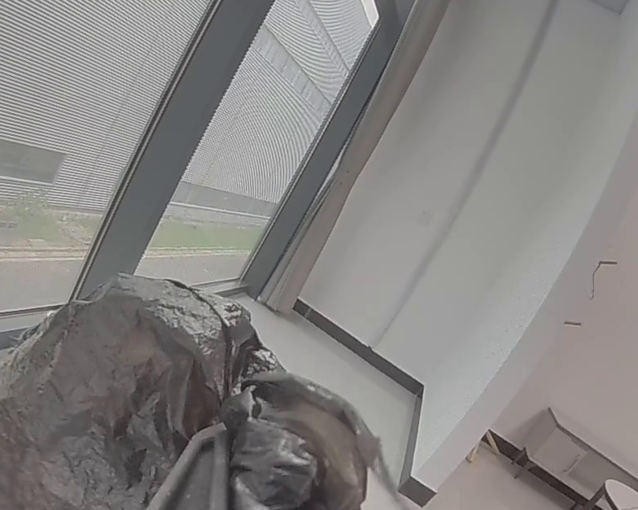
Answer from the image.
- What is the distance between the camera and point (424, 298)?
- The camera is 286 cm from point (424, 298).
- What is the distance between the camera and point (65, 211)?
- The camera is 115 cm from point (65, 211).
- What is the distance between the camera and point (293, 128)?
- The camera is 226 cm from point (293, 128).
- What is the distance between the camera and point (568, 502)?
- The camera is 250 cm from point (568, 502).
